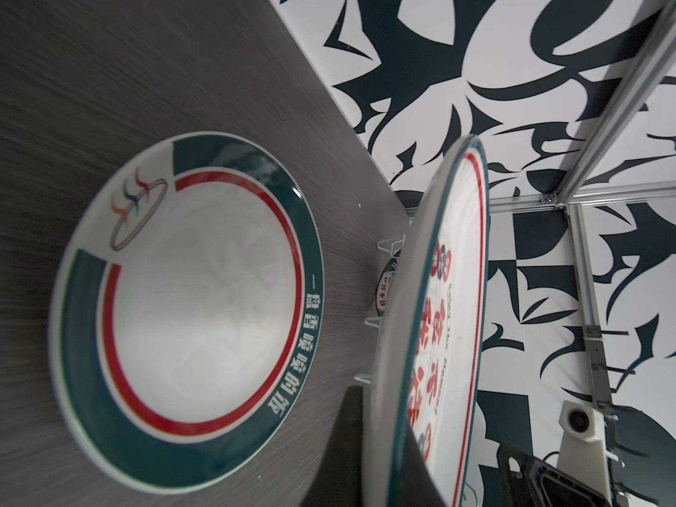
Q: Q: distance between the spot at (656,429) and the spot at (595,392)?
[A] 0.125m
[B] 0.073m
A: [A]
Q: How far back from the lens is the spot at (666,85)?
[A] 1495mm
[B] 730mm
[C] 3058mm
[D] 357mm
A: [D]
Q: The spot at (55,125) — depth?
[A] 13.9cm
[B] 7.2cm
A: [A]
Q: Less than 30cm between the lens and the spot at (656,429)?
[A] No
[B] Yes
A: [A]
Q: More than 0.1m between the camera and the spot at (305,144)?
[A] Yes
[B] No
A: [A]
